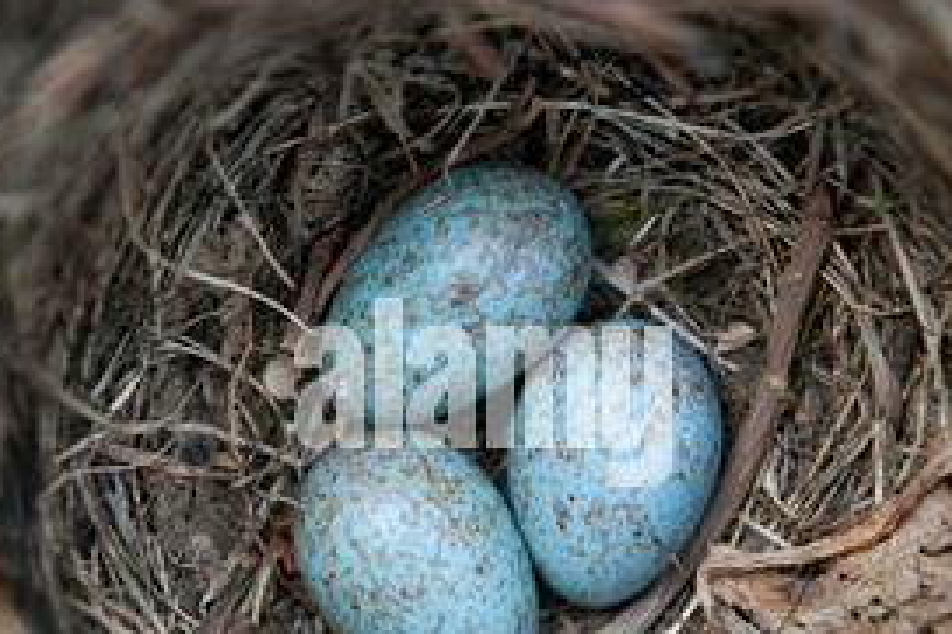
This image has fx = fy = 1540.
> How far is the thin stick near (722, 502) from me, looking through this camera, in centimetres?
Around 16.5 cm.
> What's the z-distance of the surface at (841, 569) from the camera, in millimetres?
That's 154 mm.
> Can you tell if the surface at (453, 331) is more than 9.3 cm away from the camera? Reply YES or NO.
YES
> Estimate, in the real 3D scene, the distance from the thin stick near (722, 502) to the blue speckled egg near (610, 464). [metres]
About 0.015 m.
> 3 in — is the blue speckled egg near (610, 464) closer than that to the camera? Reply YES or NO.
NO
